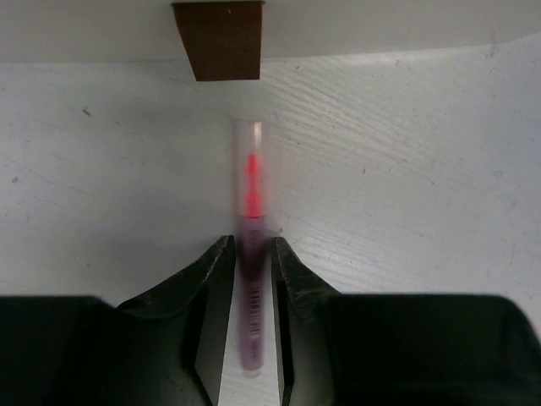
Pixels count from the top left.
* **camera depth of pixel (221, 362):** 12.5 cm
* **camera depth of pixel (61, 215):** 14.4 cm
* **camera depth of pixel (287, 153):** 14.4 cm
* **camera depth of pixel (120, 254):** 15.0 cm
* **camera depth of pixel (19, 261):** 14.8 cm
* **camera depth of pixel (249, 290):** 15.5 cm
